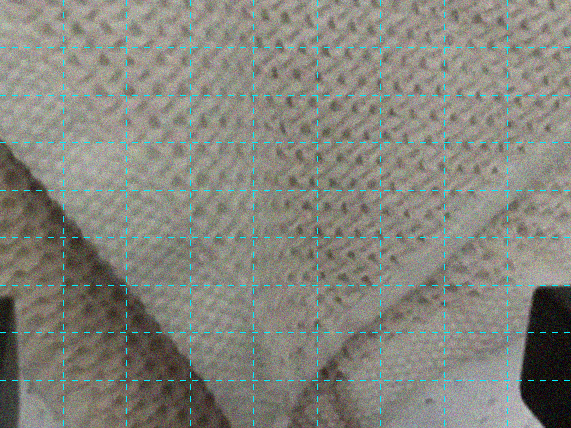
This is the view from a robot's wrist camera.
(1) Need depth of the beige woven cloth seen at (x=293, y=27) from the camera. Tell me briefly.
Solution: 215 millimetres or so.
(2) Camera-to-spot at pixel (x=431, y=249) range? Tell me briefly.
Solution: I'd estimate 244 millimetres.
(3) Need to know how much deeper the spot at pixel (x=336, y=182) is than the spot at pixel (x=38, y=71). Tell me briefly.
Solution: The spot at pixel (x=336, y=182) is 44 millimetres farther back.
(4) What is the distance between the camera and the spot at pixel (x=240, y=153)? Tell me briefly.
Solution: I'd say 207 millimetres.
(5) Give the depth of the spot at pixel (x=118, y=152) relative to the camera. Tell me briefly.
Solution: Roughly 191 millimetres from the viewpoint.
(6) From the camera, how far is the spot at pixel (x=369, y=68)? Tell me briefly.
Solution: I'd estimate 225 millimetres.
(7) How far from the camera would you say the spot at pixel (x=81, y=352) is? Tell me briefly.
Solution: Around 218 millimetres.
